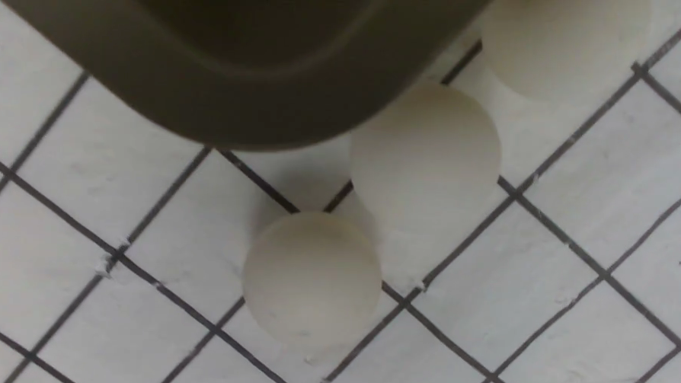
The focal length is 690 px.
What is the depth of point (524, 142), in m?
0.204
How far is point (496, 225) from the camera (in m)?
0.212
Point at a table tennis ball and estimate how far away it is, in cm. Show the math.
Pixel: (312, 272)
Edges: (243, 281), (381, 281)
Size in the image = 381 - 243 = 138 px
Actual size ≈ 4.0 cm
Distance from the camera = focal length × actual size / size in the image = 690 × 4.0 / 138 = 20.0 cm
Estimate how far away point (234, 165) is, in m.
0.207
